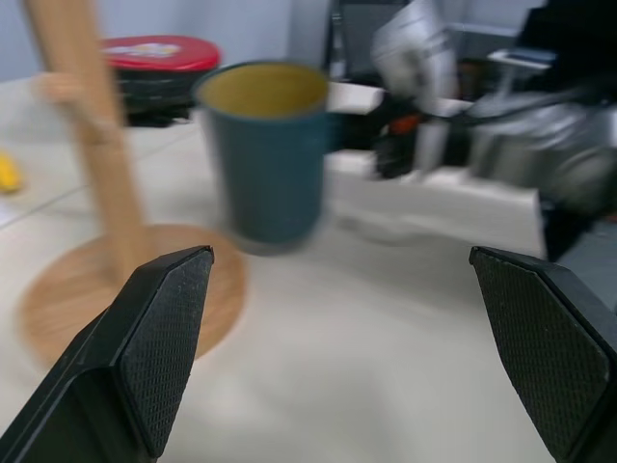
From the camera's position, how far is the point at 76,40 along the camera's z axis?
0.157 m

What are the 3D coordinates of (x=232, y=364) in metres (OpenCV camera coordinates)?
(-0.045, 0.078, 0.224)

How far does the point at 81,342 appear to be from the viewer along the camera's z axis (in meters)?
0.060

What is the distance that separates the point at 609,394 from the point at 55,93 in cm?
19.9

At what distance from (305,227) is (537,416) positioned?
0.736ft

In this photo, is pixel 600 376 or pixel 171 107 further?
pixel 171 107

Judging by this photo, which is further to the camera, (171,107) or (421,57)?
(171,107)

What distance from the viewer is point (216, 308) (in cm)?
23.9

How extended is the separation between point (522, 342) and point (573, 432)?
0.018m

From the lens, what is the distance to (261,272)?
288mm

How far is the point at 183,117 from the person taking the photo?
0.527m

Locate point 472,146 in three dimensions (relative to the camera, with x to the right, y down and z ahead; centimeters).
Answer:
(11.2, -5.9, 25.9)

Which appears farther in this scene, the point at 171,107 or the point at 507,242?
the point at 171,107

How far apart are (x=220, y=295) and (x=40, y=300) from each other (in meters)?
0.109

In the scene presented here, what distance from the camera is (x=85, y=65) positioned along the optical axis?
162 mm

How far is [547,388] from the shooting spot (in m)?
0.070

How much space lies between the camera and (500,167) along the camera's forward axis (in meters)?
0.256
